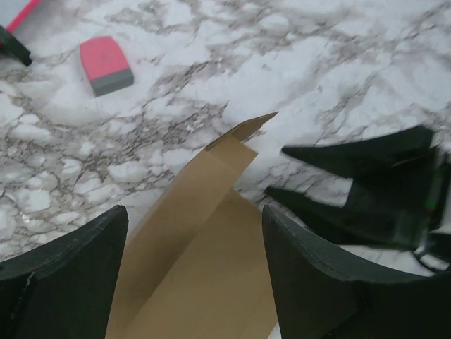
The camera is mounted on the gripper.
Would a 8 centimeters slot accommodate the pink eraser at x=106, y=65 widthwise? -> yes
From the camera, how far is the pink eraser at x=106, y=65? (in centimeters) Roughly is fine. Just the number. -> 31
